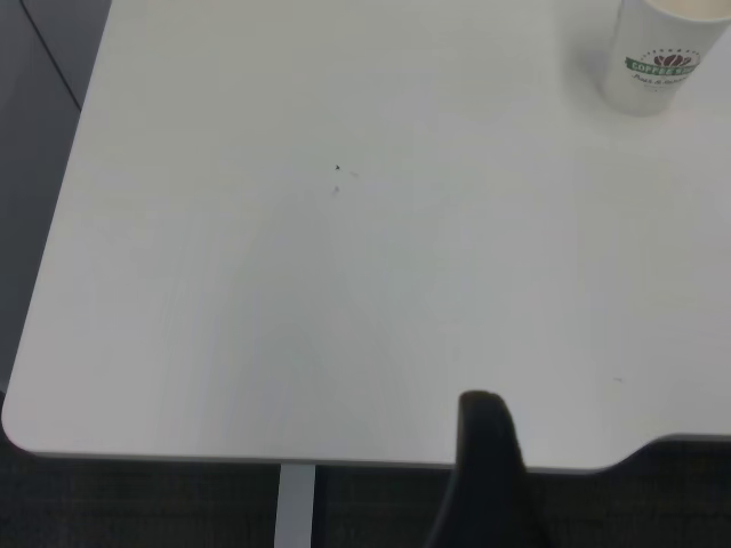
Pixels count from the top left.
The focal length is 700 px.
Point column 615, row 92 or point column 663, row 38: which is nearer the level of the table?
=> point column 615, row 92
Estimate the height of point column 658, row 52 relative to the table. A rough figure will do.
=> 8 cm
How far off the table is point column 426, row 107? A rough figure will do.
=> 0 cm
